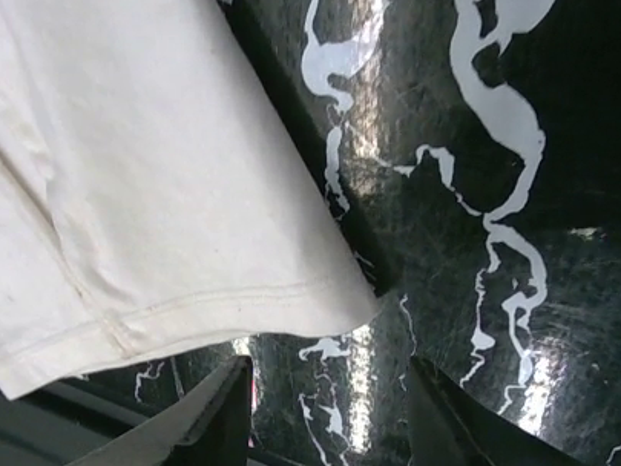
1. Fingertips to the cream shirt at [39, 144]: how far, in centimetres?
14.3
